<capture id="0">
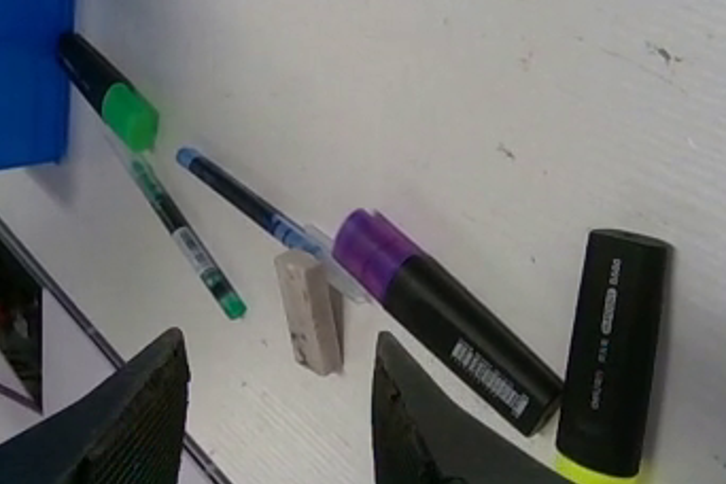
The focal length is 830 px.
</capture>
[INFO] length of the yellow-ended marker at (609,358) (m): 0.075
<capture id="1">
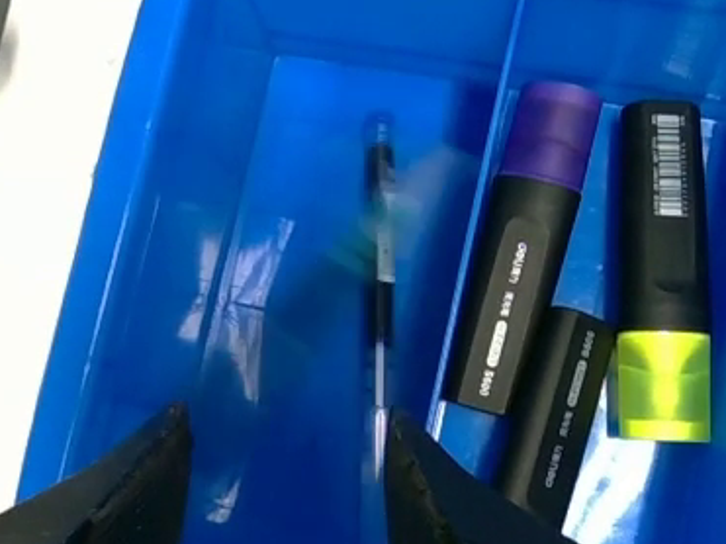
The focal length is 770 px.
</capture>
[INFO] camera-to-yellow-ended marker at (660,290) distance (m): 0.225
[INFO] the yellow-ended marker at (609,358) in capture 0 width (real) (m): 0.026
